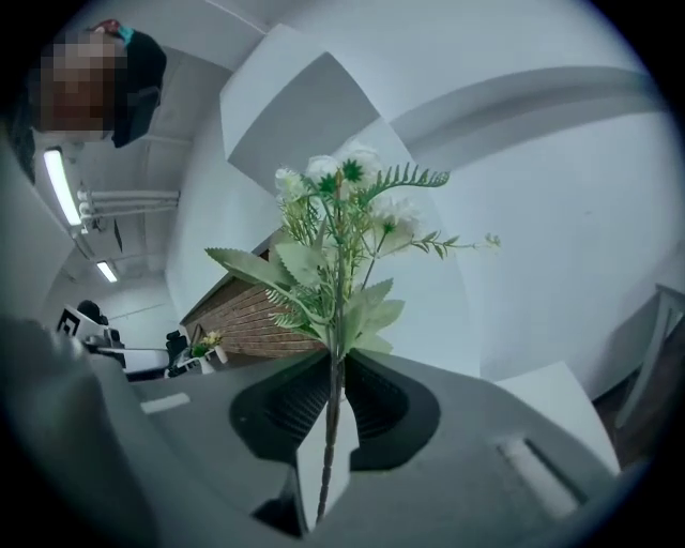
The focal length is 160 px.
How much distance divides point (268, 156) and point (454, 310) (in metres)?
0.61

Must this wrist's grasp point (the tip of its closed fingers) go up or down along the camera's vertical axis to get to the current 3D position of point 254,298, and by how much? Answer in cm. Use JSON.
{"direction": "down", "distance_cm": 13.6}

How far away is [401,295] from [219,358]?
1663 millimetres

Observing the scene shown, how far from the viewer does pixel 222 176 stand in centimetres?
73.4

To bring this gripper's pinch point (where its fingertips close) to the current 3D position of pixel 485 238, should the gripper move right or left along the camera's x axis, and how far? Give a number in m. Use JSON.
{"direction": "right", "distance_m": 0.416}

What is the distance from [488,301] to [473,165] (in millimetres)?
399

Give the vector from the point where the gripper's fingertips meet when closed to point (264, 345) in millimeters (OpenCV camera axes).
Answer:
(-536, 495, 934)

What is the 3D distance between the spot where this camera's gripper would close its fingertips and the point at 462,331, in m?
0.34

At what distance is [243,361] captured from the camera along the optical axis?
110.1cm

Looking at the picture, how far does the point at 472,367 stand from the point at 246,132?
32.32 inches

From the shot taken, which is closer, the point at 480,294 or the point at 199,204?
the point at 480,294

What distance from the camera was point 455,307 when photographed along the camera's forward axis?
0.29 metres

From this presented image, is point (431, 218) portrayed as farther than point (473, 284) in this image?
No

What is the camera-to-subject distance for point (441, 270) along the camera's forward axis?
0.29 m

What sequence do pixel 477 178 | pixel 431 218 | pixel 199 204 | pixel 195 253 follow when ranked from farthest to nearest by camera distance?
1. pixel 195 253
2. pixel 199 204
3. pixel 477 178
4. pixel 431 218

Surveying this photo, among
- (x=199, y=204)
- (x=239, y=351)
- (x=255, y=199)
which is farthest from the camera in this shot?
(x=239, y=351)

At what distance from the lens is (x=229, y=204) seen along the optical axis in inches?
28.35

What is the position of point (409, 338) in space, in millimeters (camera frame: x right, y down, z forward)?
(164, 164, 347)

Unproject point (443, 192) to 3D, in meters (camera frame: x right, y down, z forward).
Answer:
(0.300, -0.224, 0.394)

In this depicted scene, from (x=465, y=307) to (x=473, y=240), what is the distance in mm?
225

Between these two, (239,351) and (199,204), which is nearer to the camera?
(199,204)

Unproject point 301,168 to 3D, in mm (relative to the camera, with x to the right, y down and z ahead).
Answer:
(-111, -290, 413)

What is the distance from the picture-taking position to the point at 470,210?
0.37 meters

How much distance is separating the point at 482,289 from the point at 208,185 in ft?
5.03

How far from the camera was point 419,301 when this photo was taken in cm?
32.4

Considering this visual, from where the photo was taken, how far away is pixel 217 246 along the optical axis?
2.841 feet

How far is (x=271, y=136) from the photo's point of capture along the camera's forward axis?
335 millimetres
